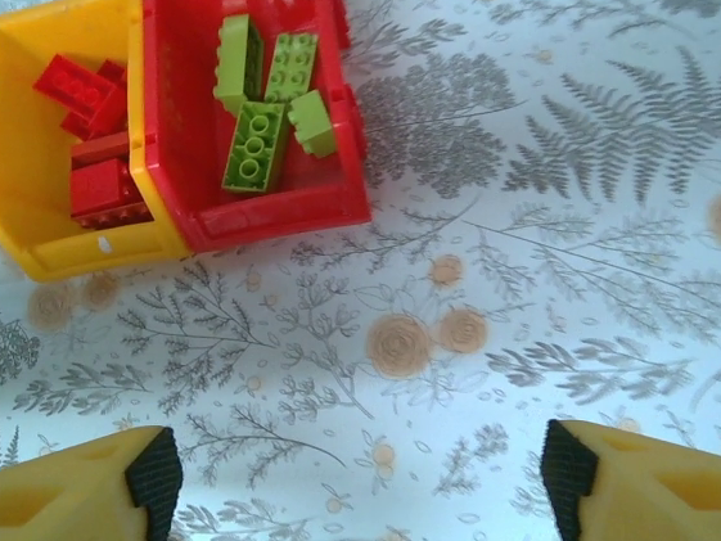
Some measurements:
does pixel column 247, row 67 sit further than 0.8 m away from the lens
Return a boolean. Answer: False
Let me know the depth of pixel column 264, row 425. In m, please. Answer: 0.321 m.
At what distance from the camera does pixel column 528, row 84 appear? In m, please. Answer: Somewhere near 0.333 m.
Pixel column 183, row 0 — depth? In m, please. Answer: Pixel column 183, row 0 sits about 0.330 m away.
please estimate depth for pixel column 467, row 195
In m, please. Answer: It's 0.326 m away.
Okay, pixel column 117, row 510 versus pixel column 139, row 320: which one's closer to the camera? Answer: Pixel column 117, row 510, it seems.
